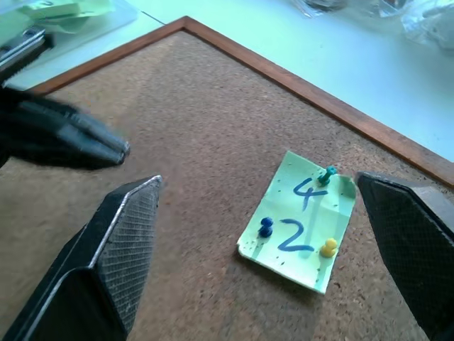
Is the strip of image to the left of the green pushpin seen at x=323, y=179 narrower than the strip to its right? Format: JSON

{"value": "no"}

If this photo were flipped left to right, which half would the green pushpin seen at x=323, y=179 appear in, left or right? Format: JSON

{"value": "left"}

